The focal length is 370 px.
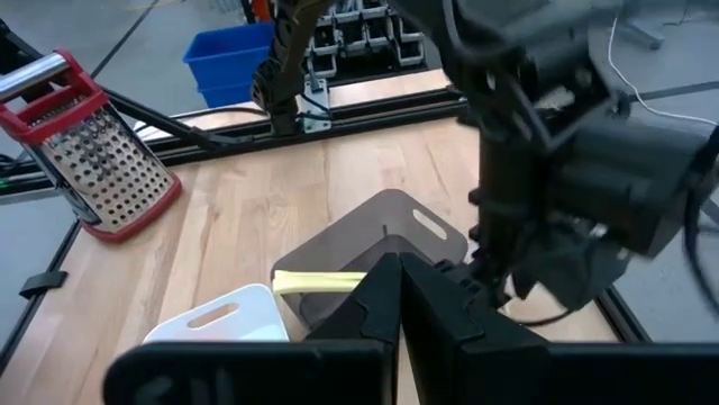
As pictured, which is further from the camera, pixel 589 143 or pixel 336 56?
pixel 336 56

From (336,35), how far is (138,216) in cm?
207.4

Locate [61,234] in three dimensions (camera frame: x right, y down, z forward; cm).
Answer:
(-58.3, 5.5, 69.8)

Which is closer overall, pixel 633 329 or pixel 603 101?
pixel 603 101

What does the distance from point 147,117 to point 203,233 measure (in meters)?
0.235

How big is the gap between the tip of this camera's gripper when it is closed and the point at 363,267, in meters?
0.385

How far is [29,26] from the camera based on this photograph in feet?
12.815

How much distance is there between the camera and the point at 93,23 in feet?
12.517

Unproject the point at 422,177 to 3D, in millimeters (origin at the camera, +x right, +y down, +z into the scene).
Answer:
(102, -48, 603)

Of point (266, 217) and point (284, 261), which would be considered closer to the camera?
point (284, 261)

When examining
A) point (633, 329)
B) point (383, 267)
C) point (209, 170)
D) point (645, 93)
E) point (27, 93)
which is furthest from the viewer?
point (645, 93)

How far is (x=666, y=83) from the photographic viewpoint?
7.051 ft

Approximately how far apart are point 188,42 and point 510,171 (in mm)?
3775

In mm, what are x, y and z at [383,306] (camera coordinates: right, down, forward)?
(4, 19, 70)

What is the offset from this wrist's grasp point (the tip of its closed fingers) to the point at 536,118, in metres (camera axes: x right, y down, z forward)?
(0.093, -0.070, 0.104)

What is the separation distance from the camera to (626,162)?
0.644 feet

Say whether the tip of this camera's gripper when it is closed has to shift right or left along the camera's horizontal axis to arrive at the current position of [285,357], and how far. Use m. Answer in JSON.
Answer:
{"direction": "left", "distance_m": 0.018}

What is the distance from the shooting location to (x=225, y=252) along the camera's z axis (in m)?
0.539

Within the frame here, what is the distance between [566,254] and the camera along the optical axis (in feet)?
0.849

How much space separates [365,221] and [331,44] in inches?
86.78

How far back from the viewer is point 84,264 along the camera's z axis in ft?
1.828

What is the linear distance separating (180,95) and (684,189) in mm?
2940

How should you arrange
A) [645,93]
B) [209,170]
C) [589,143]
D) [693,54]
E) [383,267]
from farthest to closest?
[693,54] → [645,93] → [209,170] → [589,143] → [383,267]

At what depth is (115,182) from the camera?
53.9 centimetres

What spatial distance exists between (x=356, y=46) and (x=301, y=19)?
214.5 centimetres

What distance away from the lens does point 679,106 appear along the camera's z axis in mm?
1990

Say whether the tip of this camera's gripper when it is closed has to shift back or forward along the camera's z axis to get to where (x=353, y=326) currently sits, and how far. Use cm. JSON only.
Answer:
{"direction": "back", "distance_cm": 4.7}
